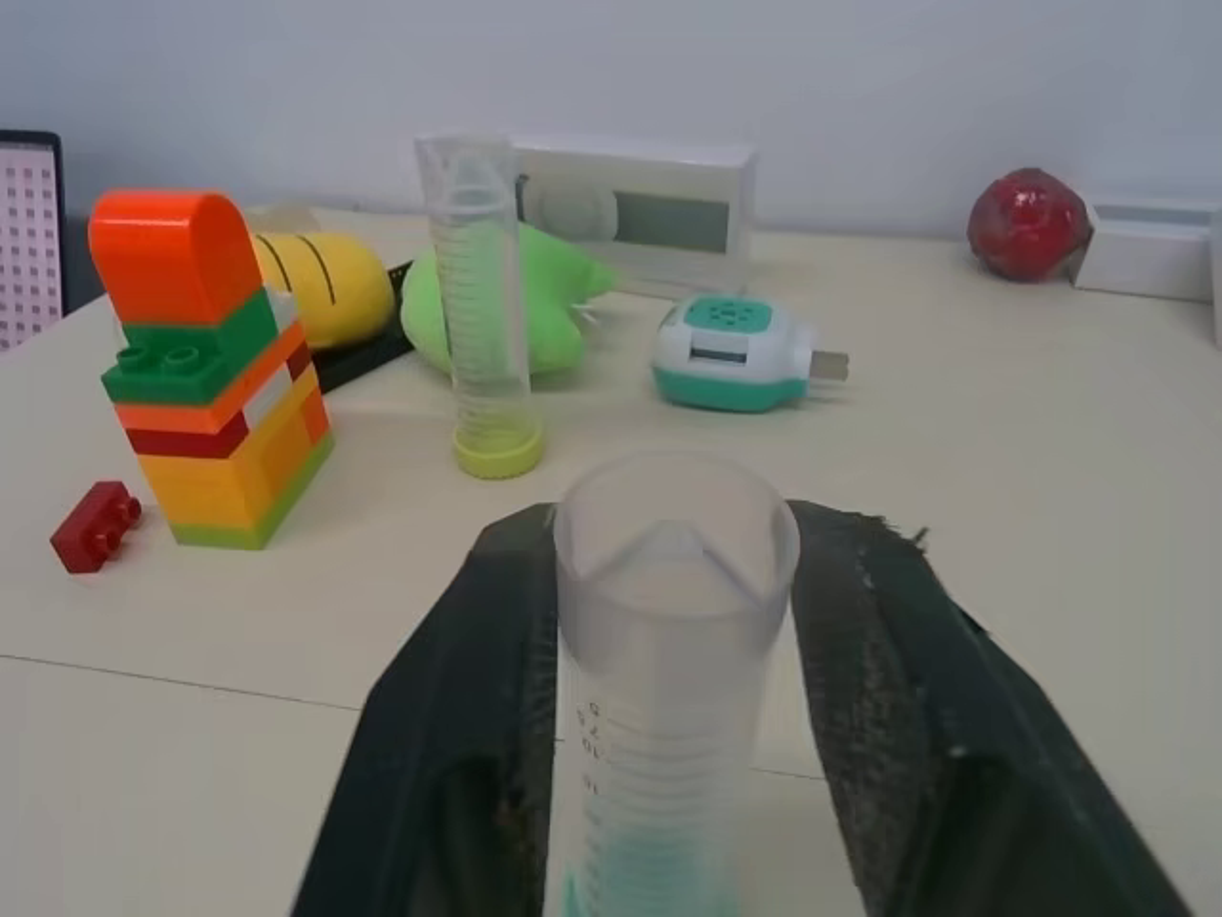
Query: For a person facing the camera, which one is on their right, the coloured block tower or the green plush?
Result: the coloured block tower
Query: From which side should air be blown at the coloured block tower to move it away from the photo's middle, right or left?
Result: right
Query: If you listed the objects in the order a Hebrew reader scans a line, which comes first, the small red brick @ (94, 526) or the green plush?
Result: the green plush
Query: Suppose you skip the coloured block tower except when it is farther from the camera than the green plush. Do you skip the coloured block tower?
Result: yes
Query: Rebuilding this photo as paper cutout layers, should the coloured block tower be placed in front of the green plush?
Result: yes
